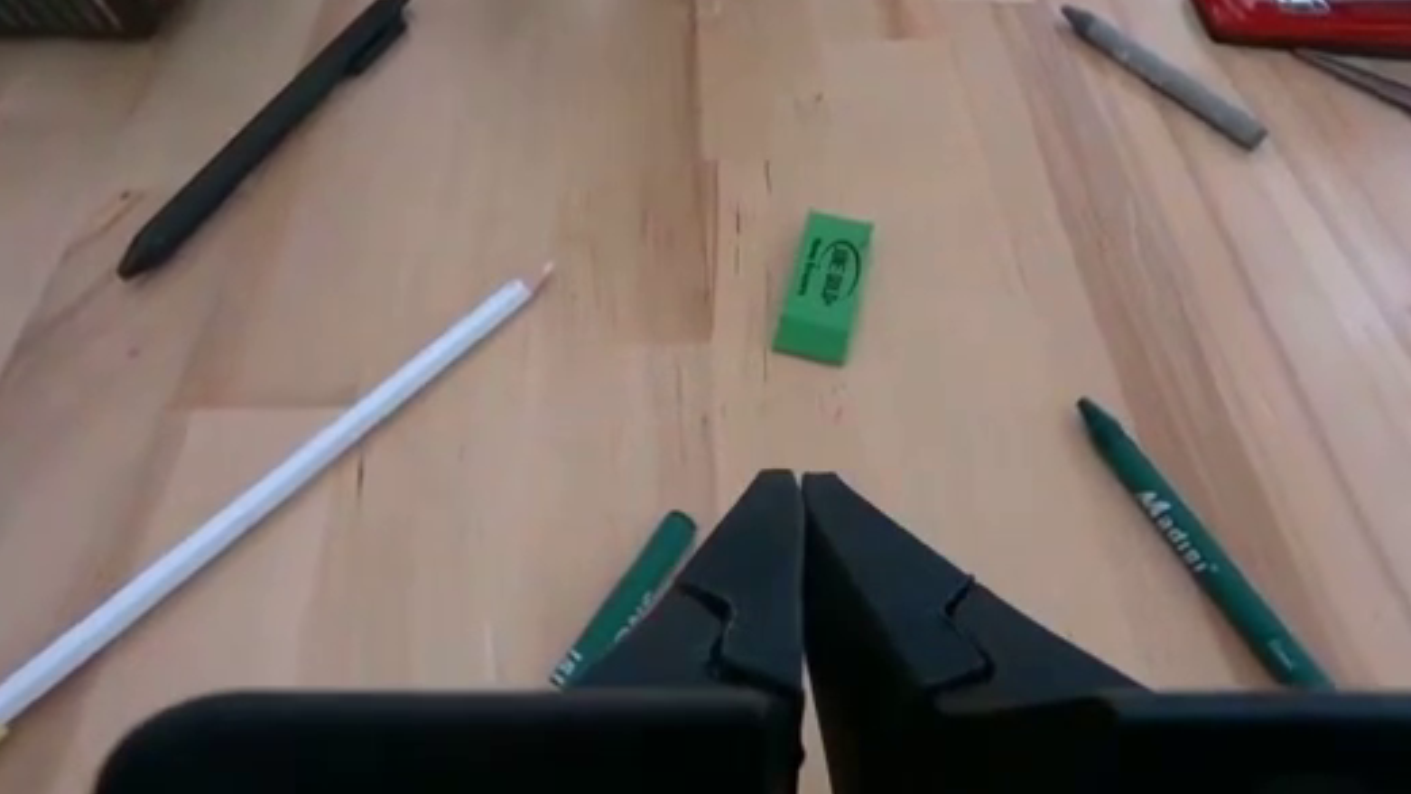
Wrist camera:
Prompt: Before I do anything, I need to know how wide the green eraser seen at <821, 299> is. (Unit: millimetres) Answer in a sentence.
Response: For the green eraser seen at <821, 299>, the width is 20 millimetres.

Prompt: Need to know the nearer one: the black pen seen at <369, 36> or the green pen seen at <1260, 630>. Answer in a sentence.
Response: Comparing the black pen seen at <369, 36> and the green pen seen at <1260, 630>, the smaller distance from the camera belongs to the green pen.

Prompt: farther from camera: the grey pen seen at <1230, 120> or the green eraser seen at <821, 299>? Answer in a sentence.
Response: Seen from the camera, of the grey pen seen at <1230, 120> and the green eraser seen at <821, 299> the further one is the grey pen.

